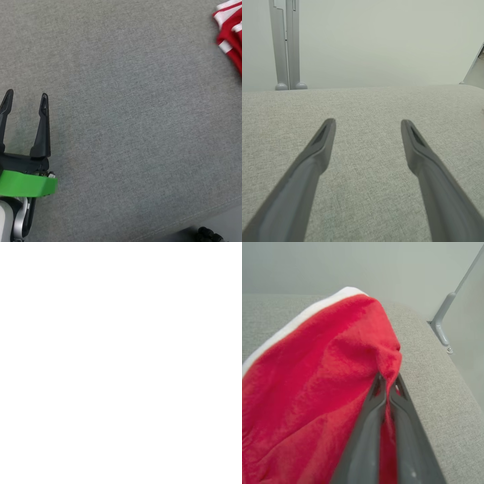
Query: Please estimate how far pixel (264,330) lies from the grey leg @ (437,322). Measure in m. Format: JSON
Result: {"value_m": 0.743}
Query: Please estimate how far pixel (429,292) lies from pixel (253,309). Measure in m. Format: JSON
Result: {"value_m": 0.646}
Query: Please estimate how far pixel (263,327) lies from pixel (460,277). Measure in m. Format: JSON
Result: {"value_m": 0.726}
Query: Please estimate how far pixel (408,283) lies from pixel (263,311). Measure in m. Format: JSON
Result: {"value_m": 0.541}
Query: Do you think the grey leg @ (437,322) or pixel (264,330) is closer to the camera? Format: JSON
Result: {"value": "pixel (264,330)"}
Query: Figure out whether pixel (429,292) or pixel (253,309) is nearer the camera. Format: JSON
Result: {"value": "pixel (253,309)"}
